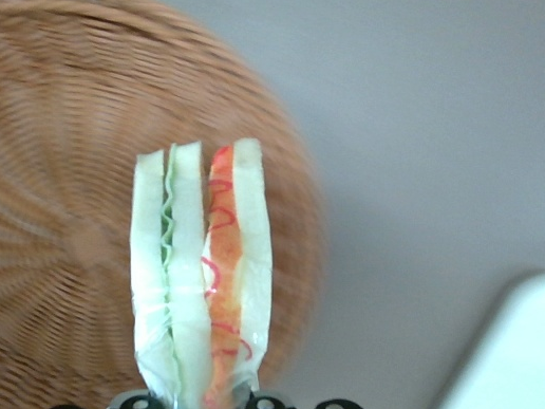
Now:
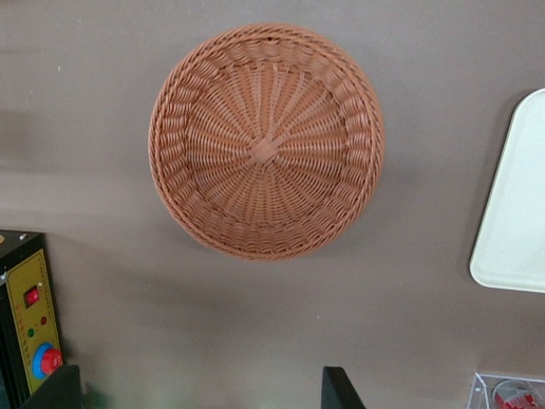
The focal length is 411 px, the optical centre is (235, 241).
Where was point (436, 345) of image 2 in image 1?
out of view
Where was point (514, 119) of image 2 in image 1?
[508, 309]
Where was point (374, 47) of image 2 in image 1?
[333, 122]
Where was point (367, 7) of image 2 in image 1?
[339, 49]
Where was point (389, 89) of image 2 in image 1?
[338, 202]
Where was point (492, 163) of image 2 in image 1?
[457, 361]
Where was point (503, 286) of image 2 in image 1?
out of view
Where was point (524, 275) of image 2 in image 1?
out of view
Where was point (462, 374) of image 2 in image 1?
out of view
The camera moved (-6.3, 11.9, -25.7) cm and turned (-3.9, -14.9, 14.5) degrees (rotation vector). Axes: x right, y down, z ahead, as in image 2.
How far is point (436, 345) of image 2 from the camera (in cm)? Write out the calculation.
Same point in image 1: out of view, so can't triangulate
Depth by eye ~ 63.2 cm
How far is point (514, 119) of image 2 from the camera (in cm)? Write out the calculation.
Same point in image 1: (508, 309)
Lens distortion: small
Corrected for the turn = (508, 309) rotated by (3.9, 14.9, -14.5) degrees = (705, 191)
Parallax in x = 705 - 514 = 191 px
Pixels from centre = 705 - 235 = 470 px
Depth = (focal length * move right - pixels from centre * move ahead) / parallax = (411 * (-6.3) - 470 * (-25.7)) / 191 = (-2589.3 - (-12079)) / 191 = 9489.7 / 191 = 49.7 cm
